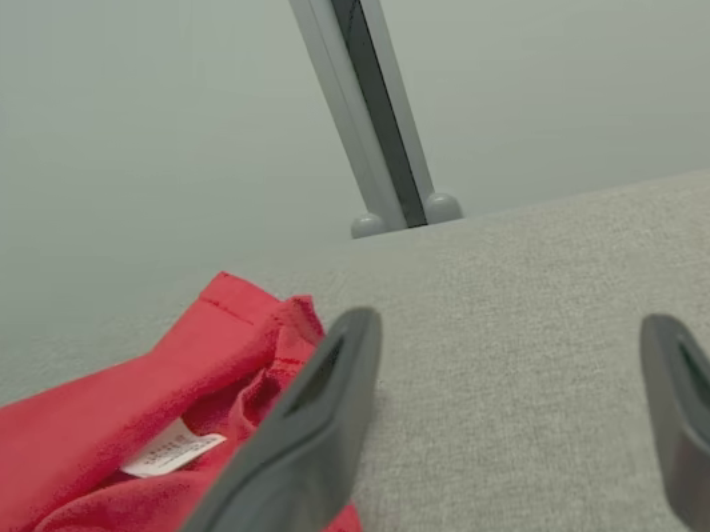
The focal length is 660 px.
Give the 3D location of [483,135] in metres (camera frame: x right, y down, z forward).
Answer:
(0.140, -0.142, 0.710)

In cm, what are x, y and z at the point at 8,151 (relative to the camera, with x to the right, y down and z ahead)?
(-34.9, -11.5, 79.6)

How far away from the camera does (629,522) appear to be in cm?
16.4

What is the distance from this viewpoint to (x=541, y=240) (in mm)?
331

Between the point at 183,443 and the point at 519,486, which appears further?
the point at 183,443

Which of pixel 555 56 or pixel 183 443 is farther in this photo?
pixel 555 56

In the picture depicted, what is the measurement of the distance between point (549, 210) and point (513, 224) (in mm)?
27

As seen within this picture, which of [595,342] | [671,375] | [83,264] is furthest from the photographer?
[83,264]

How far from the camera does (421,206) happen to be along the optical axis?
2.525 ft

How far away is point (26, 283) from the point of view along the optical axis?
0.87 meters

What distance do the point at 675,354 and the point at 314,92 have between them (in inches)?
25.91

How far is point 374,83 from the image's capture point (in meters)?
0.72

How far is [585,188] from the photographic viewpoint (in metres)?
0.71

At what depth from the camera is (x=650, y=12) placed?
619mm

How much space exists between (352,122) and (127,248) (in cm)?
30.3

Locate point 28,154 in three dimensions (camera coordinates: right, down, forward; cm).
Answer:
(-32.9, -11.2, 79.4)

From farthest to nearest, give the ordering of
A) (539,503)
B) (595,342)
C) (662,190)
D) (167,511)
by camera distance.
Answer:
(662,190)
(595,342)
(167,511)
(539,503)

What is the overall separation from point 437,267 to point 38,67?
0.57 metres

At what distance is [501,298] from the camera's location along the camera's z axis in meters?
0.29

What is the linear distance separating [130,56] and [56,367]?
1.449 ft

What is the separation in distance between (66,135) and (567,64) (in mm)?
522

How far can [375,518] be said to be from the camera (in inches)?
7.80

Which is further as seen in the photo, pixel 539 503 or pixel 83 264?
pixel 83 264
